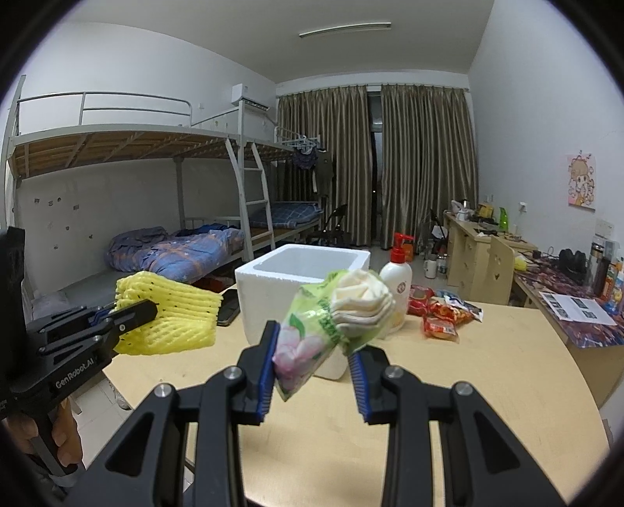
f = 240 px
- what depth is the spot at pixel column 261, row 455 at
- Its depth is about 21 centimeters.
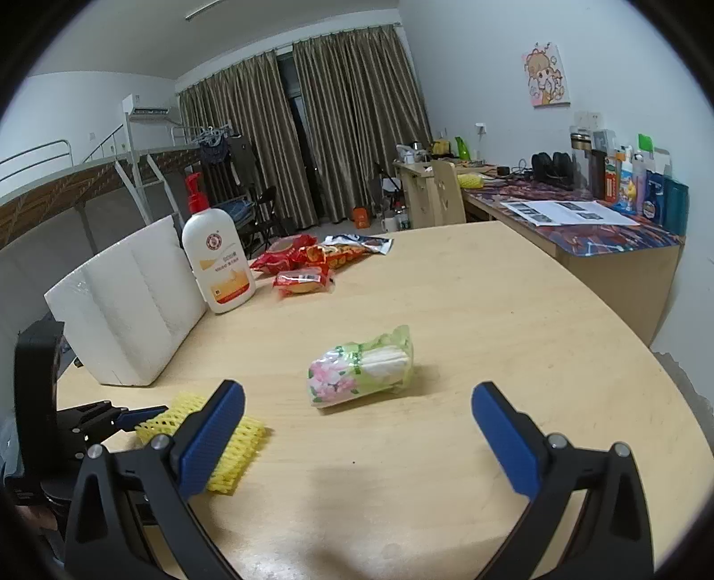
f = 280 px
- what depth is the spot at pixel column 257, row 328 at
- Its depth is about 31 centimeters.
